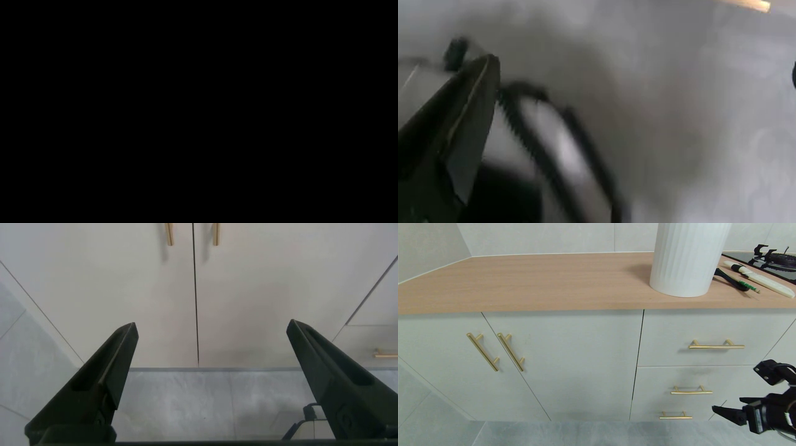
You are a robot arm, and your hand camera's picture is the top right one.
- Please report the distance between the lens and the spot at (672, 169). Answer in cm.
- about 69.8 centimetres
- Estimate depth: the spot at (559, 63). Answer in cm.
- about 72.4 centimetres
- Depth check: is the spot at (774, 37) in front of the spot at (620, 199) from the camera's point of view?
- yep
